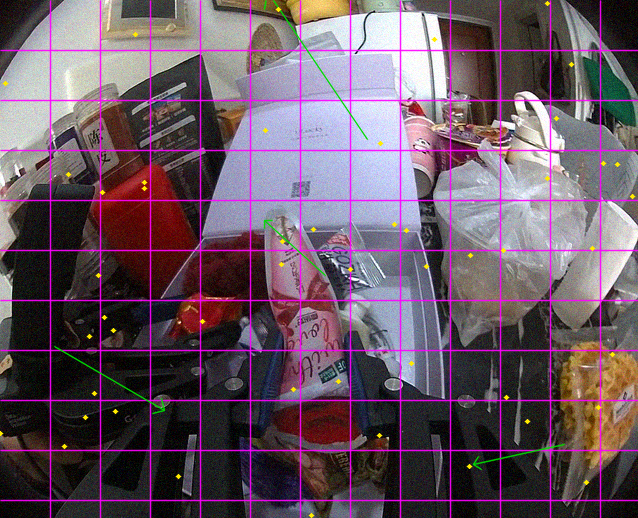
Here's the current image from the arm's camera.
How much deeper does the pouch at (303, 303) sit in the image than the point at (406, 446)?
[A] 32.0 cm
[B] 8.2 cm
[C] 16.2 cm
B
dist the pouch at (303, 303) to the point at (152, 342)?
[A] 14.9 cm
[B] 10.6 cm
A
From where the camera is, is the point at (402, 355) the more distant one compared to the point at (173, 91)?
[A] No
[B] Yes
A
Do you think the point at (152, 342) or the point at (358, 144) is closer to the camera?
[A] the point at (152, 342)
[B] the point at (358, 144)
A
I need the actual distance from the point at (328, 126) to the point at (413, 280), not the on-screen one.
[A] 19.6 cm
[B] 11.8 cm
A
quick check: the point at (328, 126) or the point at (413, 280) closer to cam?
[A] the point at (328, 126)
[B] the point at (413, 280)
B
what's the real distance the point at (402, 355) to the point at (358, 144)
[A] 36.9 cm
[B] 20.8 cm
B
